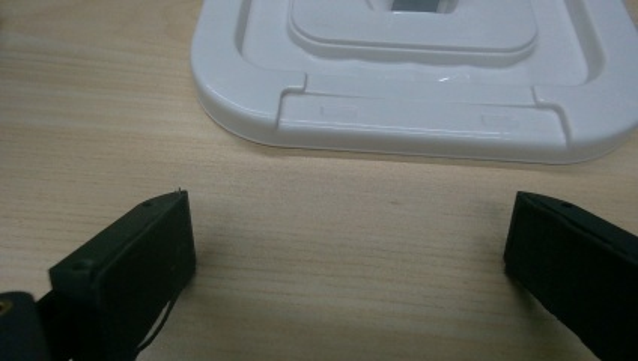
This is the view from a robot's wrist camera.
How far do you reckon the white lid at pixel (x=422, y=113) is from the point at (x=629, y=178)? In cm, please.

Approx. 7.3 cm

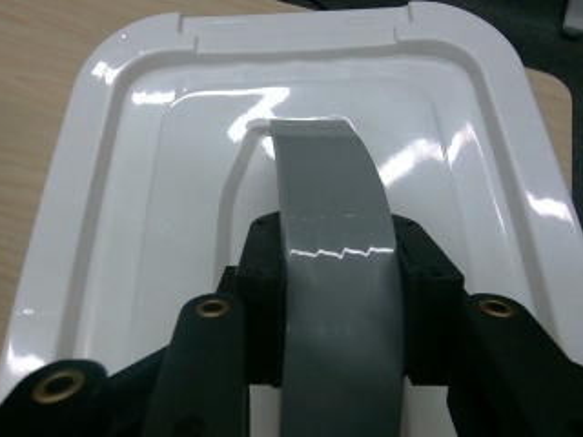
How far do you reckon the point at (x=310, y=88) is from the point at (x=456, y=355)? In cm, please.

Approx. 12.5 cm

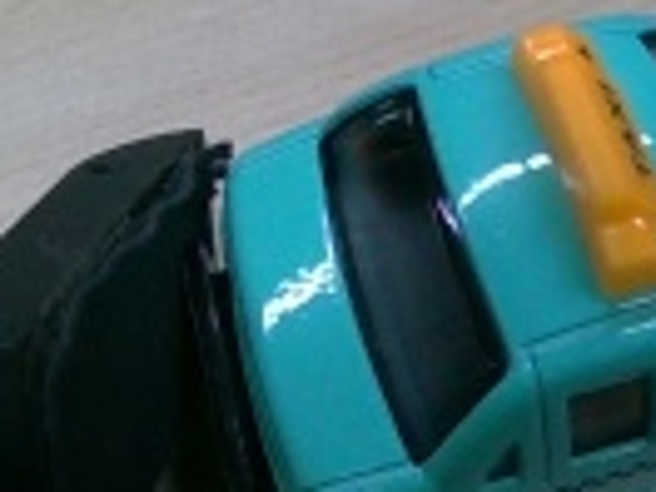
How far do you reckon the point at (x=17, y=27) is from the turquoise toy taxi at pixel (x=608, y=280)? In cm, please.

Approx. 8.5 cm

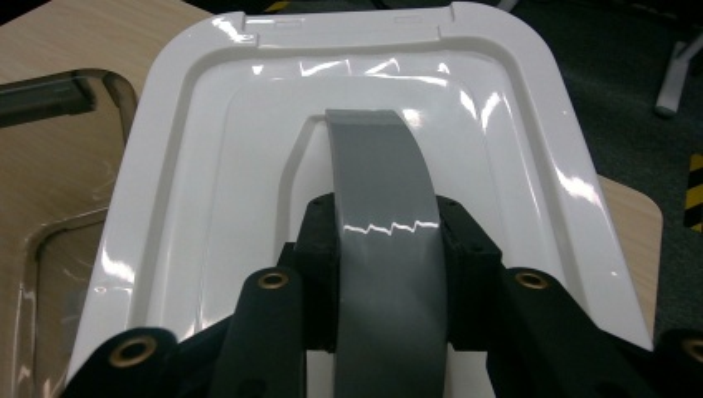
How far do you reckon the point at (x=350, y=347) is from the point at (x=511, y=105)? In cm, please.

Approx. 12.3 cm

